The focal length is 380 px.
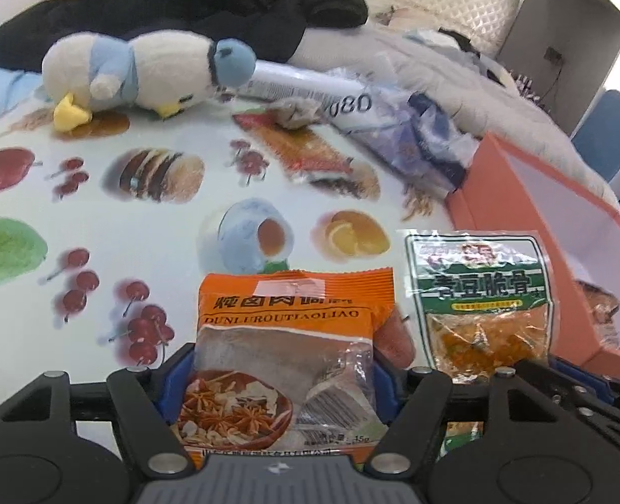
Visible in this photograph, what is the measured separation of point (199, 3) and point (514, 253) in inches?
24.40

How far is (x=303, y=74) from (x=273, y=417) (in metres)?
0.53

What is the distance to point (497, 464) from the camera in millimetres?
55

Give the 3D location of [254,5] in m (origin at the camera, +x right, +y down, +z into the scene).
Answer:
(-0.094, -0.462, 0.592)

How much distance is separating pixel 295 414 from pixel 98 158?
1.166 ft

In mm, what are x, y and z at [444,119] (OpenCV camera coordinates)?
(189, -185, 482)

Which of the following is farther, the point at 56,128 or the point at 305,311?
the point at 56,128

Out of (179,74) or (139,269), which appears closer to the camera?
(139,269)

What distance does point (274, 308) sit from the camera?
14.1 centimetres

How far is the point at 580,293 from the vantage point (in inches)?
8.89

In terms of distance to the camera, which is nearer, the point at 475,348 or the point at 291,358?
the point at 291,358

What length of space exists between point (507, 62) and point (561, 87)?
13.76 inches

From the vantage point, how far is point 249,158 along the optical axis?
1.395 ft

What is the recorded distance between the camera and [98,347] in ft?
0.69

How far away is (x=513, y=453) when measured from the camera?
57 mm

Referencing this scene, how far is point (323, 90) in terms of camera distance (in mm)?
536

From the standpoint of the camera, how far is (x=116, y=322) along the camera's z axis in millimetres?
230

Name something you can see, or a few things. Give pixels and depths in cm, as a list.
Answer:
- food-print cloth (28, 198): 27.7 cm
- plush penguin (140, 72): 36.7 cm
- white tube (306, 82): 52.9 cm
- orange seasoning packet (281, 329): 13.3 cm
- crumpled blue-white bag (407, 132): 46.7 cm
